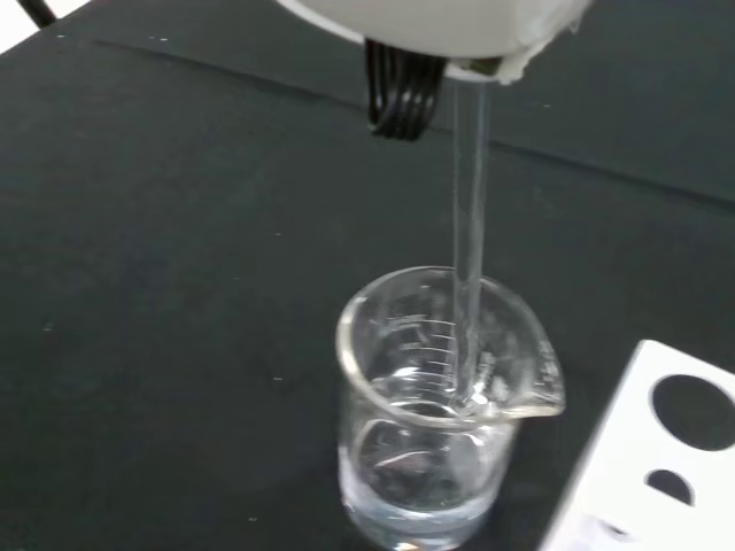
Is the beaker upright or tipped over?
The beaker is upright.
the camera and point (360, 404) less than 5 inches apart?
no
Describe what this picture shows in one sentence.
A clear rod hangs from a white device with black wires into a glass beaker of clear liquid on a dark surface, with a white piece with holes in it nearby.
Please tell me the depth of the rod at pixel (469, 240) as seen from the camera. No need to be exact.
roughly 16 inches
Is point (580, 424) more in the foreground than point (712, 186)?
yes
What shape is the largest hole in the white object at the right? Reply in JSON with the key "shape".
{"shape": "round"}
